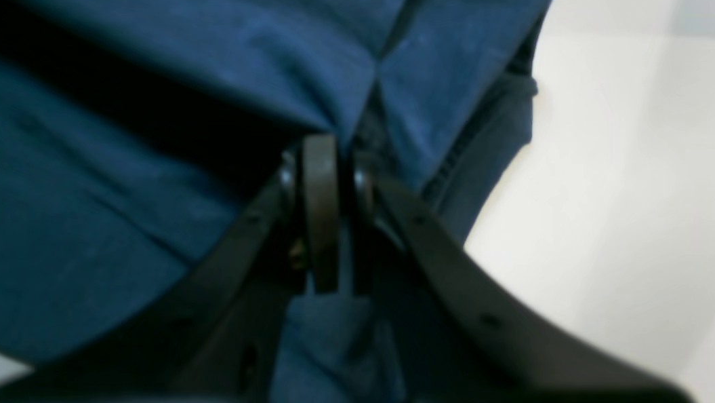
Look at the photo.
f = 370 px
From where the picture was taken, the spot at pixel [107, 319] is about 13 cm away.
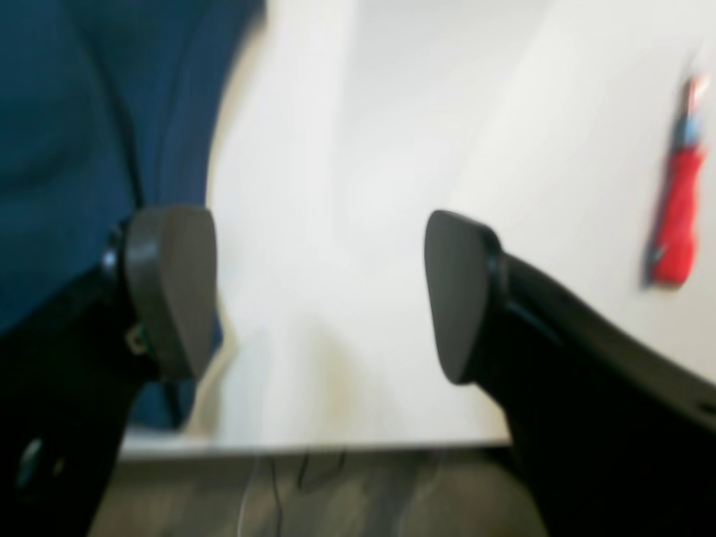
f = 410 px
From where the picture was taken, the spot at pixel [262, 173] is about 17 cm away.
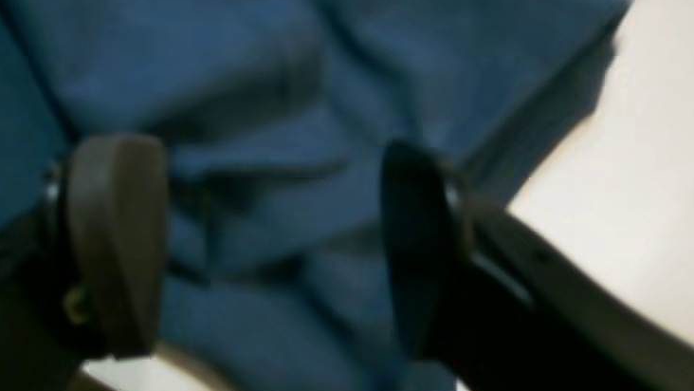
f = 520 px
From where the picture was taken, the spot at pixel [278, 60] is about 19 cm away.
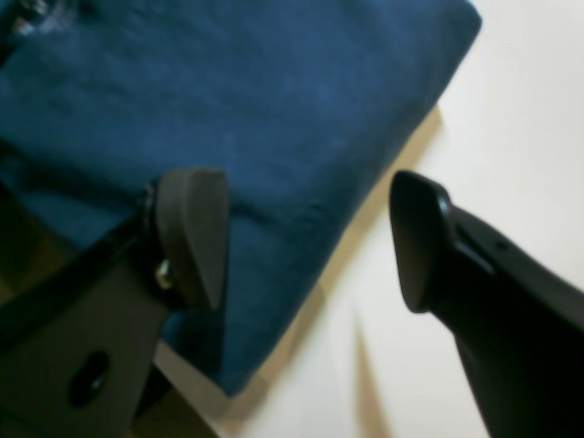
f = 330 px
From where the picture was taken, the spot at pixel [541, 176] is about 17 cm away.
